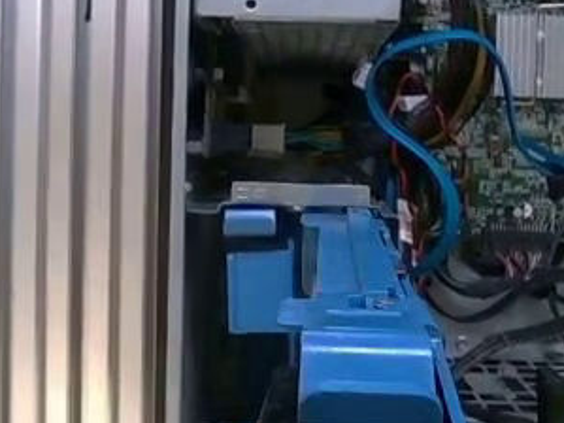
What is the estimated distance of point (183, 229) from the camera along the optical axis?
24.4 centimetres

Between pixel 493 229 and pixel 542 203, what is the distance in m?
0.028

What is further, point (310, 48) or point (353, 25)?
point (310, 48)

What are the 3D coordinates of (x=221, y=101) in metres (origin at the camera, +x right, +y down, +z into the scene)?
(-0.021, -0.039, 0.259)

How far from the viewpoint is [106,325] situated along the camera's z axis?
1.288ft

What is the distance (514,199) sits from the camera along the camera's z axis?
14.57 inches

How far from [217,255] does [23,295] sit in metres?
0.182

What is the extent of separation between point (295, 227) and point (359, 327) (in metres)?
0.108

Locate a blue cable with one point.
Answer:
(383, 106)

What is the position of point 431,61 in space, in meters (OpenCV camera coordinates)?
(0.067, -0.067, 0.330)

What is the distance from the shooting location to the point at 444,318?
38.4 centimetres

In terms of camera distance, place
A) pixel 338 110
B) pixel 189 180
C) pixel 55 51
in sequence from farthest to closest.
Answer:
pixel 55 51 > pixel 338 110 > pixel 189 180

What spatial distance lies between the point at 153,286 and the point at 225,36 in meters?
0.176

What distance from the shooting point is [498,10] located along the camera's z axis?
0.360 metres

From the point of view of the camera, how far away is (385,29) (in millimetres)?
236

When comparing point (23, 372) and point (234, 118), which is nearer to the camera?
point (234, 118)

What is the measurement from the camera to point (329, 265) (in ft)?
0.597

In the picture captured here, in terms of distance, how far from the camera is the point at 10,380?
0.395 meters
